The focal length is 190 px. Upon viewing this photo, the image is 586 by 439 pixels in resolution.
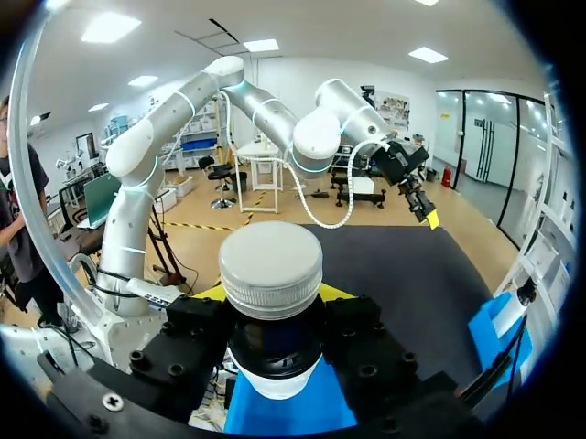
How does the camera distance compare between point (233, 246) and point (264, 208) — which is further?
point (264, 208)

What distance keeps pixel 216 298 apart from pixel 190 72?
16.436ft

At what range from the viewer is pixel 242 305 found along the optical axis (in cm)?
7.2

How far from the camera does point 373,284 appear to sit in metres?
0.41

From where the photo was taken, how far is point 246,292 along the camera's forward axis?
68mm

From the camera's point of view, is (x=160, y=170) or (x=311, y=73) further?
(x=311, y=73)

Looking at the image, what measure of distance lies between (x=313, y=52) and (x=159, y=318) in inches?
174.68

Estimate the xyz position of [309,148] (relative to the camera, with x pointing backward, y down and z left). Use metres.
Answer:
(-0.350, -0.124, -0.053)

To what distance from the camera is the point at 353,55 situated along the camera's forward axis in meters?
2.76

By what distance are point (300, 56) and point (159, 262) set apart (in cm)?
441.5

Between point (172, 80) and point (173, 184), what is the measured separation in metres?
2.95

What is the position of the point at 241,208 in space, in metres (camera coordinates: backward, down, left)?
(-2.342, -0.060, 0.497)

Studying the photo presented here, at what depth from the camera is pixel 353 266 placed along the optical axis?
0.47m

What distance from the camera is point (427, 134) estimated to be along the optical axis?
349.1 cm

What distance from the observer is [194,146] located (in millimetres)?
3796

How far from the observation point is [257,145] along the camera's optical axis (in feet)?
7.59

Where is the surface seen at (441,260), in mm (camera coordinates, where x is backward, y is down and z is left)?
(-448, 148, -509)

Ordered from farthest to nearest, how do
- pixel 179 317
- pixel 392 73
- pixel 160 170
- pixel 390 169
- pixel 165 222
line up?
pixel 392 73, pixel 165 222, pixel 160 170, pixel 390 169, pixel 179 317

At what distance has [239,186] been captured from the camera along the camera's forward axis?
7.293ft

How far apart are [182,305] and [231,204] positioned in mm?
2508

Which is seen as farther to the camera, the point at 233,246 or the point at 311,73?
the point at 311,73

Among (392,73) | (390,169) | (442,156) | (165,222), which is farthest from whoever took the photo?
(442,156)

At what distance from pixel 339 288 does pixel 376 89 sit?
4537mm
